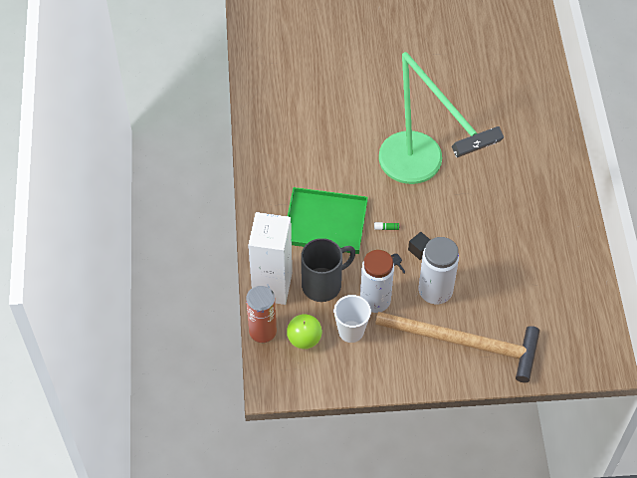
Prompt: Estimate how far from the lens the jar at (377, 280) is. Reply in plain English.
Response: The z-distance from the camera to the jar at (377, 280) is 2.43 m.

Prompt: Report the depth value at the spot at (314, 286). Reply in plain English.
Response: The camera is separated from the spot at (314, 286) by 2.50 m.

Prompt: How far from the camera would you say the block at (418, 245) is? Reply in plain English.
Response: The depth of the block at (418, 245) is 2.58 m.

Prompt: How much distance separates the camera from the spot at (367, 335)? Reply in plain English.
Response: From the viewpoint of this photo, the spot at (367, 335) is 2.51 m away.

